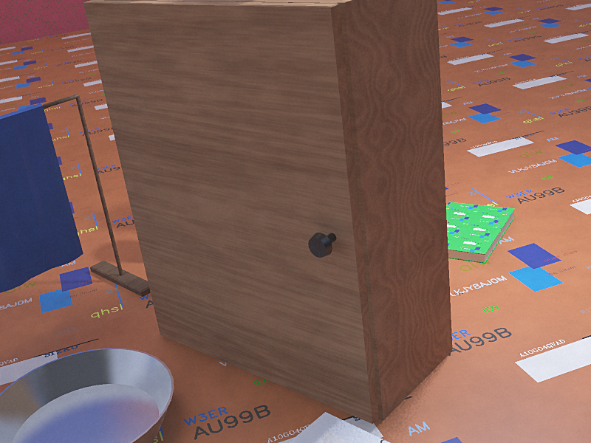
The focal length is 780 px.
If I'm looking through this camera, how far away is the book at pixel (475, 229)? [centimeters]
approx. 132.8 centimetres
From the camera, how far is pixel (151, 128)? [centimeters]
approx. 98.1 centimetres
What's the length of the vector from pixel (327, 227) to the book at pixel (475, 229)? [centimeters]
approx. 55.2 centimetres
Is distance camera to pixel (182, 320) smaller than 200 centimetres? (Y/N)
Y
what depth is pixel (92, 190) at
[centimeters]
approx. 177.3 centimetres
How far away from the viewer does pixel (456, 334) sit? [centimeters]
approx. 108.6 centimetres
farther from camera: pixel (455, 310) or pixel (327, 227)?
pixel (455, 310)
From where this photo was taken, how far away is pixel (214, 289)? [centimeters]
approx. 103.3 centimetres
